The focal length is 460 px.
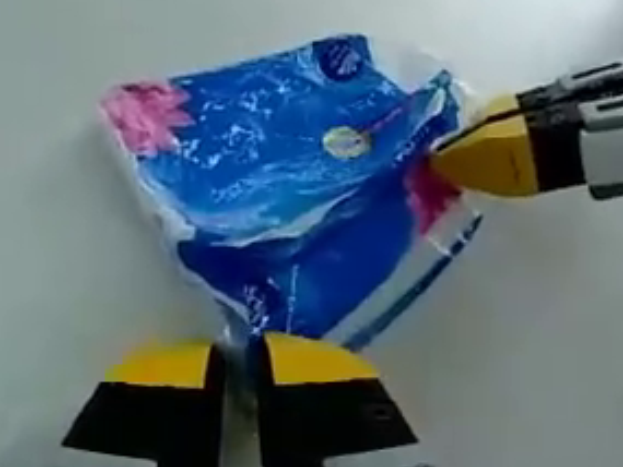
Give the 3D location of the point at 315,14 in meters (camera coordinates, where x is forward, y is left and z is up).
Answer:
(0.202, -0.004, 0.103)

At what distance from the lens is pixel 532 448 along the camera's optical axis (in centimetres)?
17.6

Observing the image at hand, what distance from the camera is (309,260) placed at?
0.456 ft

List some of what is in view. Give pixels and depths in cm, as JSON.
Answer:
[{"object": "blue tissue pack", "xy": [289, 171], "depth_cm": 14.4}]

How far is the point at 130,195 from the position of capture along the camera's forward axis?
0.432ft

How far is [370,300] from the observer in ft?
0.51

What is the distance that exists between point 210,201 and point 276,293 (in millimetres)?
32

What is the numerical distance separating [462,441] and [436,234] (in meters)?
0.08

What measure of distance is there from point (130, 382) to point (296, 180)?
79 mm

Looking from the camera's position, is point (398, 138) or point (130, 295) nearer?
point (130, 295)

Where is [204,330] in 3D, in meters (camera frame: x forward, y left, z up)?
(0.130, 0.030, -0.029)

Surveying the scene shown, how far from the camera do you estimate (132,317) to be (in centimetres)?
12.1

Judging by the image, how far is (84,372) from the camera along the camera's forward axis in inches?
4.31

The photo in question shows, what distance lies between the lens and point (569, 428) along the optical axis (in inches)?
7.53

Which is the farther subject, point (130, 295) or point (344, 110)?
point (344, 110)

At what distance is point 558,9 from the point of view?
0.40 metres

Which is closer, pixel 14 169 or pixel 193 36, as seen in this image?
pixel 14 169

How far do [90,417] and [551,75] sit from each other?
0.36m
